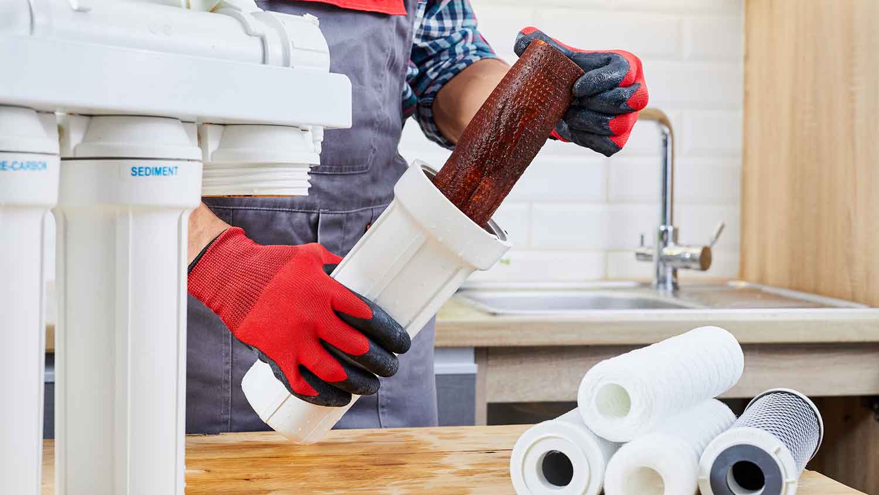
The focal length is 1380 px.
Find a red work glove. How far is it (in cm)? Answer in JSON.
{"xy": [299, 316], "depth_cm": 130.6}
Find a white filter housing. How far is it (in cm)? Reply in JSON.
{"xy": [394, 282], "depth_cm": 129.8}
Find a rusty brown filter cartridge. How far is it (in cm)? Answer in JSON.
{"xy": [507, 131], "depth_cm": 125.1}
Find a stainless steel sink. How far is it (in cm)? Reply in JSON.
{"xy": [634, 299], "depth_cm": 272.9}
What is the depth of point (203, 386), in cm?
182.9
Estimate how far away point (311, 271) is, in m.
1.322
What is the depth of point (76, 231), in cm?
108.6
